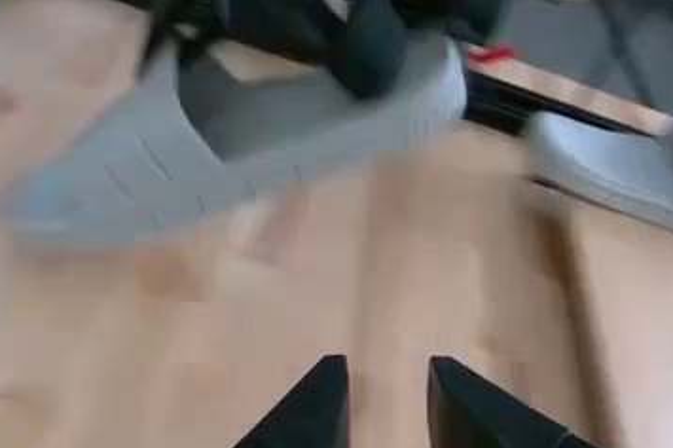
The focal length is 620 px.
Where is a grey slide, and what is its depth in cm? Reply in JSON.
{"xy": [171, 145], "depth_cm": 28.9}
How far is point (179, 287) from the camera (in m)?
0.383
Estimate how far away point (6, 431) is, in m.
0.293
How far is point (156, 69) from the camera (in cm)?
29.8
